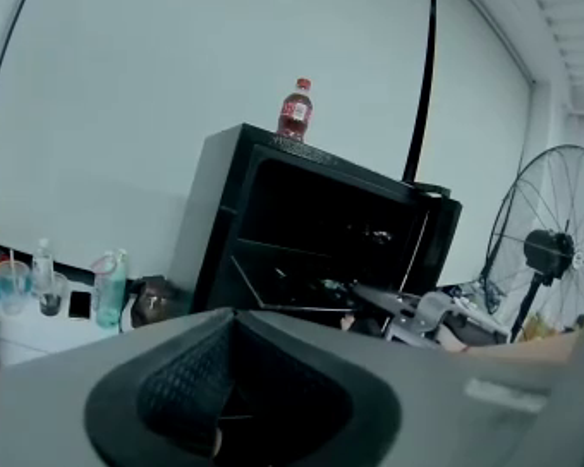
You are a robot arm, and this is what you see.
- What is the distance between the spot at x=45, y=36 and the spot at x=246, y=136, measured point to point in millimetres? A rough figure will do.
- Approx. 851 millimeters
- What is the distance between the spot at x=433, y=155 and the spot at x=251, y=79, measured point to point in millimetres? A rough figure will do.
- Approx. 1028 millimeters
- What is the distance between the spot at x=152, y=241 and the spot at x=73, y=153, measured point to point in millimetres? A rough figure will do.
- Approx. 392 millimeters
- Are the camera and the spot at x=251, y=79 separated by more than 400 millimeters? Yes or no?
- Yes
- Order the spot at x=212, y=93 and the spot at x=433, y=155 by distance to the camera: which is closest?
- The spot at x=212, y=93
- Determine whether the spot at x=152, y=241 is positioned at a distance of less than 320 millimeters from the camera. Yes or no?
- No
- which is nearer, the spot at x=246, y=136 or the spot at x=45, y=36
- The spot at x=246, y=136
